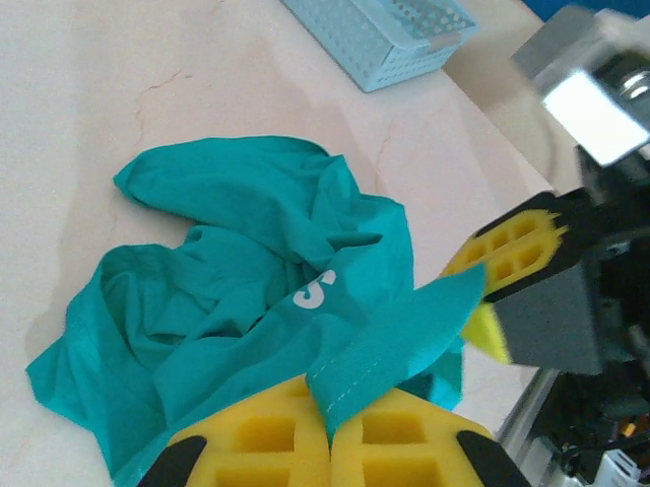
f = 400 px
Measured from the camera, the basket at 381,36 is 19 inches away.
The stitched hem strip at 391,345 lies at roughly 3 inches from the camera.
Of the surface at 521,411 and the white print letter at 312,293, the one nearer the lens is the white print letter at 312,293.
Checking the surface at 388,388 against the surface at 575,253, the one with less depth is the surface at 388,388.
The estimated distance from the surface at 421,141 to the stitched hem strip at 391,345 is 19 inches.
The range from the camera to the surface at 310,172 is 15 inches.
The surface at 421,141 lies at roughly 21 inches from the camera.
